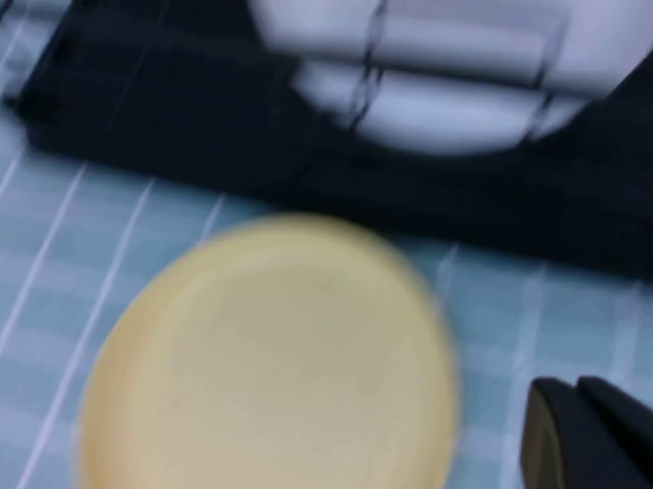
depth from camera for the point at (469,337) 0.325m.
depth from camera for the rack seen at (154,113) 0.387m.
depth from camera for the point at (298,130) 0.370m.
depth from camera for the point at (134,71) 0.400m.
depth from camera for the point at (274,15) 0.364m.
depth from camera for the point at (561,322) 0.323m.
